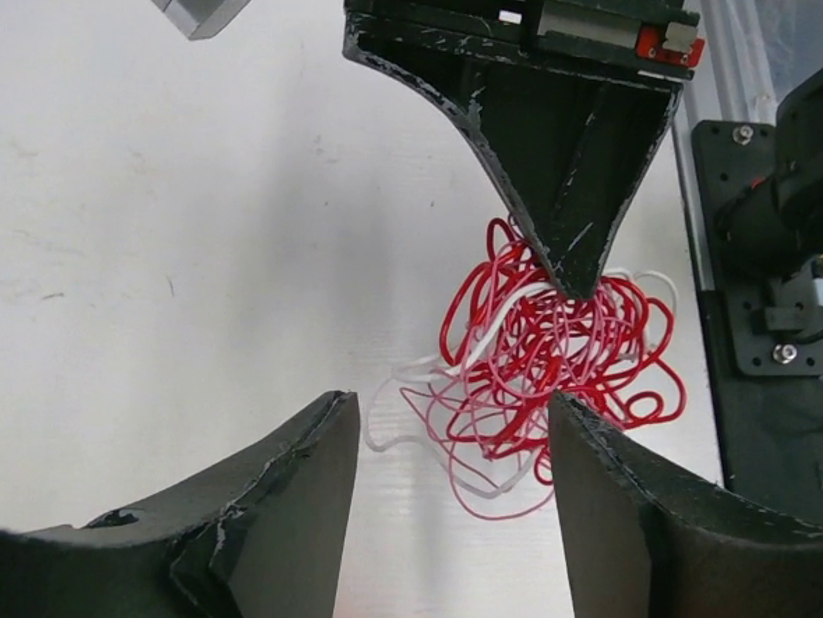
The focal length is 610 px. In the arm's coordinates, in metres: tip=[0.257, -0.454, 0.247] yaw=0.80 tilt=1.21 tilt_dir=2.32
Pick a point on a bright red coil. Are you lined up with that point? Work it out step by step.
Bright red coil: at (592, 329)
Where the gripper would land if lowered straight down: (408, 487)
Offset right in the image: about 0.062 m
Offset up in the image: about 0.047 m
Image right, in the arm's axes = (cos(yaw), sin(yaw)) = (cos(0.80), sin(0.80)) = (0.697, 0.717)
Image up, in the arm's axes = (-sin(yaw), cos(yaw)) = (-0.717, 0.697)
Move = offset right * image right + offset up * image up = 0.062 * (0.697, 0.717) + 0.047 * (-0.717, 0.697) = (0.010, 0.077) m
Target = tip + move = (0.257, -0.454) + (0.010, 0.077) = (0.267, -0.377) m
Distance to move = sqrt(0.010^2 + 0.077^2) = 0.078 m
Lined up (within 0.02 m)? 0.078 >= 0.02, so no
